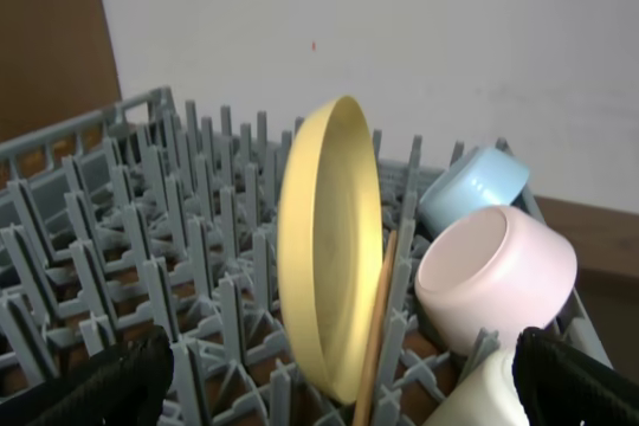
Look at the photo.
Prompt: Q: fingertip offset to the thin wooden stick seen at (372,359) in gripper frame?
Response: 0.021 m to the right, 0.116 m down, 0.105 m forward

